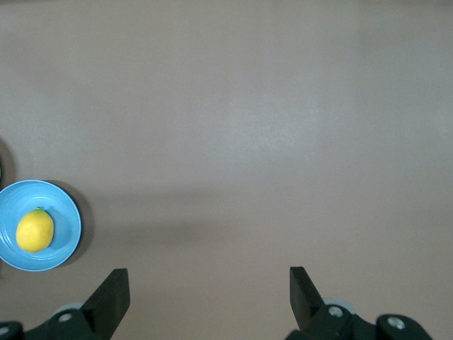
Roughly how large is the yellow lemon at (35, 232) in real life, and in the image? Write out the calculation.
Real size ≈ 7.4 cm
Endpoints: (22, 218), (48, 245)
Size in pixels = √((48 - 22)² + (245 - 218)²) = 37 px
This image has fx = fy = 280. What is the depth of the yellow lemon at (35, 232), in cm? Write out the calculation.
Distance = focal length · real size / size in pixels = 280 · 7.4 / 37 = 56.0 cm
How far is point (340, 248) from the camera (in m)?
0.62
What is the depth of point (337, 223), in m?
0.62
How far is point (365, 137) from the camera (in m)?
0.61
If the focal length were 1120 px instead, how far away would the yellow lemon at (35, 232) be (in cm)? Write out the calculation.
Distance = focal length · real size / size in pixels = 1120 · 7.4 / 37 = 224.0 cm
